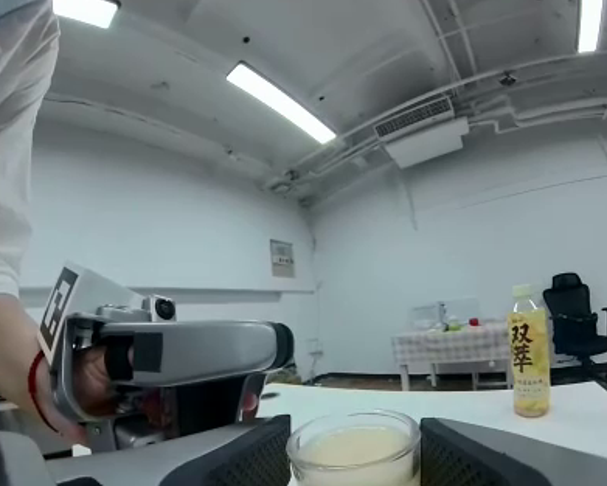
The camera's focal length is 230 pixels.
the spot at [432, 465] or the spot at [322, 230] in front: the spot at [432, 465]
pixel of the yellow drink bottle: [530, 351]
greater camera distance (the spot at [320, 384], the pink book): no pink book in view
